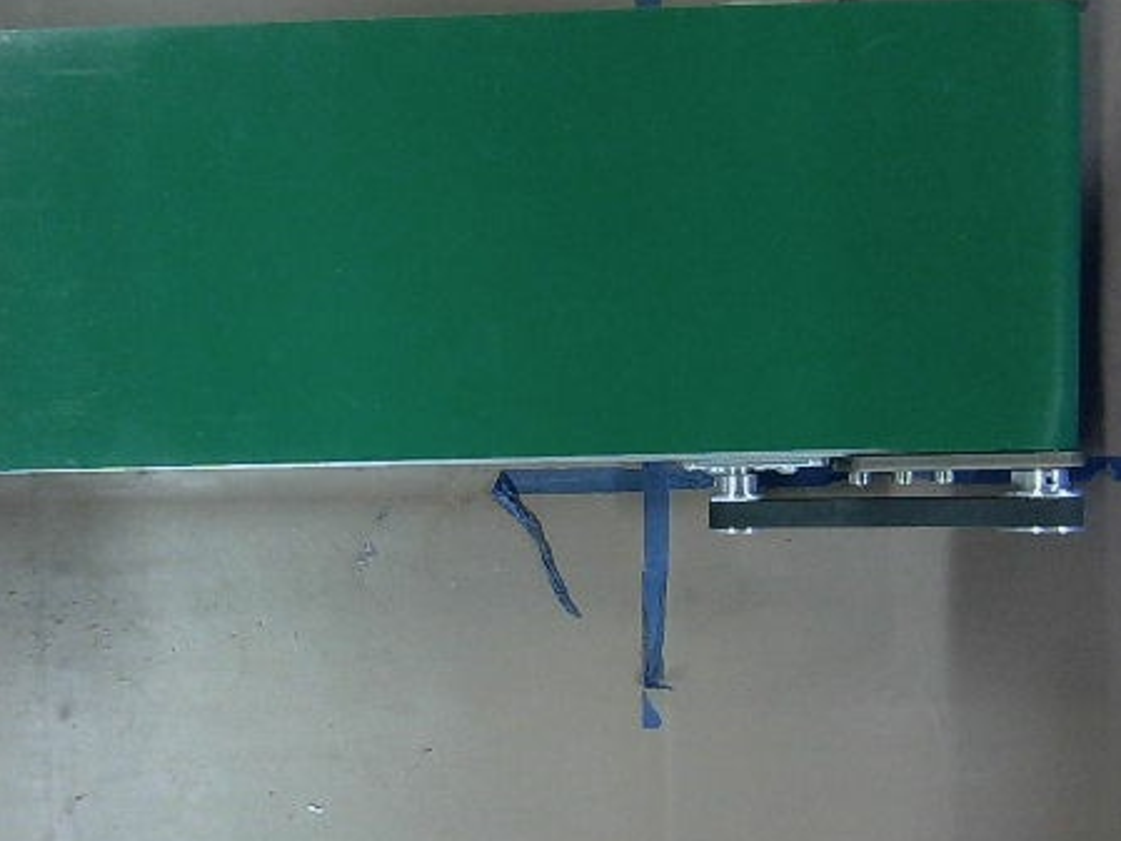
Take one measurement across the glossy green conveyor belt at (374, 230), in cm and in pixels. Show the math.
Real size ≈ 14.8 cm
Edge pixels: (371, 20), (379, 460)
Size in pixels = √((379 − 371)² + (460 − 20)²) = 440 px
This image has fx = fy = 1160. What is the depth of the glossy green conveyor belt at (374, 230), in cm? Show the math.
Depth = focal length × real size ÷ size in pixels = 1160 × 14.8 ÷ 440 = 39.0 cm
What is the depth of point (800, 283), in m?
0.39
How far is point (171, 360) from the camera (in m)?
0.40
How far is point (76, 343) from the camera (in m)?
0.40
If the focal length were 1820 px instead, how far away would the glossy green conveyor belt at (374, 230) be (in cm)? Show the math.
Depth = focal length × real size ÷ size in pixels = 1820 × 14.8 ÷ 440 = 61.2 cm
